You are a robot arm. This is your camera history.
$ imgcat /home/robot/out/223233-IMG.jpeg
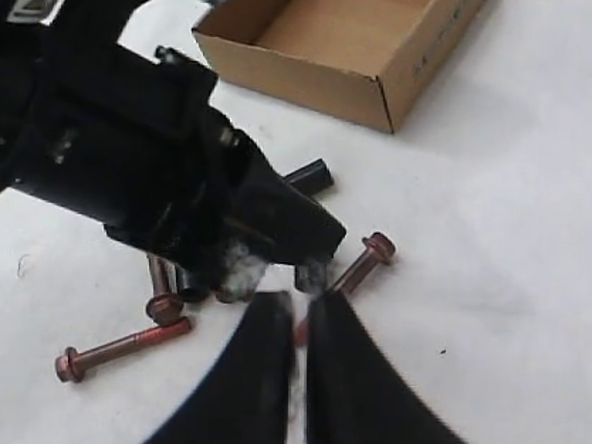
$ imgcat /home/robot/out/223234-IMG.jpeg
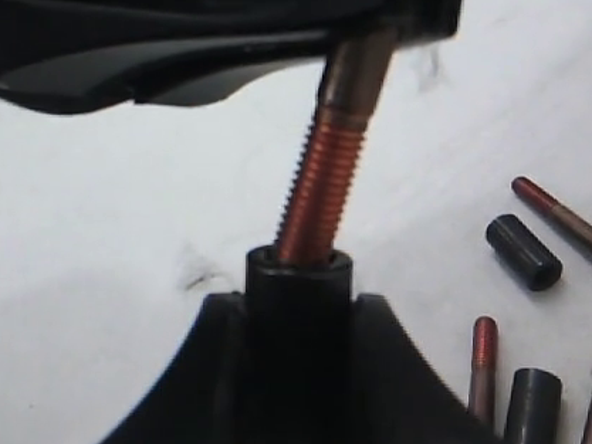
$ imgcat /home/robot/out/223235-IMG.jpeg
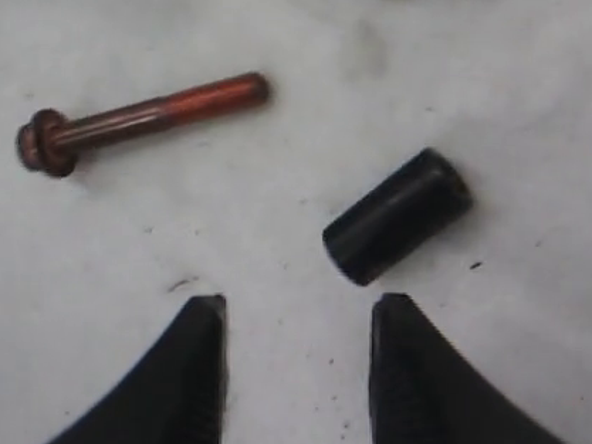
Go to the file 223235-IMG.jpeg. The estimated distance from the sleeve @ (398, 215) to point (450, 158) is 23 mm.
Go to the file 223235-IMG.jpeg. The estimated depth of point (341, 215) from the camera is 175 mm.
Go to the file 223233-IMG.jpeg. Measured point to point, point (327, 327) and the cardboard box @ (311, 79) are 343 mm apart.
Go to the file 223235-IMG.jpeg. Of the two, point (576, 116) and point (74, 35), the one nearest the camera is point (576, 116).
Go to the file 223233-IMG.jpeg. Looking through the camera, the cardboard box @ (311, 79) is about 430 mm away.
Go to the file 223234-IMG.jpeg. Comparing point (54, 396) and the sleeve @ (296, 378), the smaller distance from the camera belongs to the sleeve @ (296, 378).
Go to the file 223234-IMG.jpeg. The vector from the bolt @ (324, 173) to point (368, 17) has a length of 24 mm.
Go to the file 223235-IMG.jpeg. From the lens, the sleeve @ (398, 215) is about 162 mm away.
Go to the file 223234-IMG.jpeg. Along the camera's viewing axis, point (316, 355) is 107 mm out.
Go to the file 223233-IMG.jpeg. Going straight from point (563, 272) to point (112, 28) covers 251 mm.
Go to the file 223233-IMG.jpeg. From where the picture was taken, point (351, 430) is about 79 mm away.
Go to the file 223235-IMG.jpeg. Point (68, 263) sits 216 mm from the camera.
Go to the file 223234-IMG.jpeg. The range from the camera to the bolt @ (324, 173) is 105 mm.
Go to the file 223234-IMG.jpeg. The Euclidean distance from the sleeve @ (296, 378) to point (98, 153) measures 416 mm.
